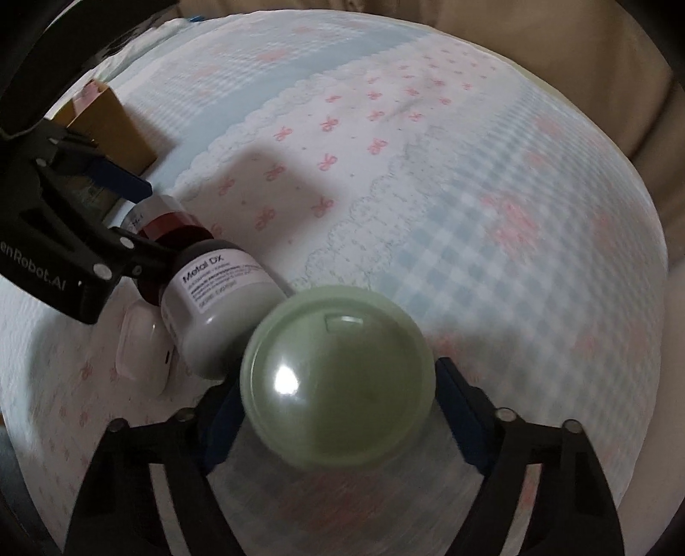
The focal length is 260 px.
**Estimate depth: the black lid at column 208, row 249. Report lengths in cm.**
Estimated at 9.7cm.

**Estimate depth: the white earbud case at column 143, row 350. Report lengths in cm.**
Estimated at 11.3cm.

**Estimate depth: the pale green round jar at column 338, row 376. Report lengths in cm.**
Estimated at 8.4cm.

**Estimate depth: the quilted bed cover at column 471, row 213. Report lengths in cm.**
Estimated at 14.6cm.

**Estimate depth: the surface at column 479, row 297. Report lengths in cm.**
Estimated at 12.9cm.

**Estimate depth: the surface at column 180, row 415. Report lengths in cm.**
Estimated at 6.8cm.

